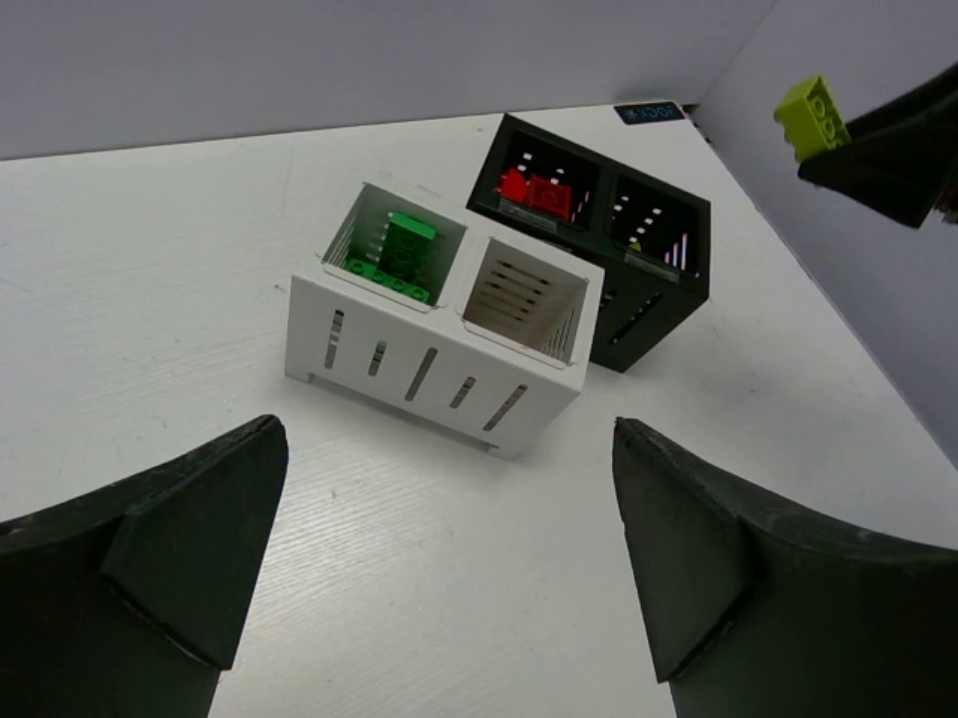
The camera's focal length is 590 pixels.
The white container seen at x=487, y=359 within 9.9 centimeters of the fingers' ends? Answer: no
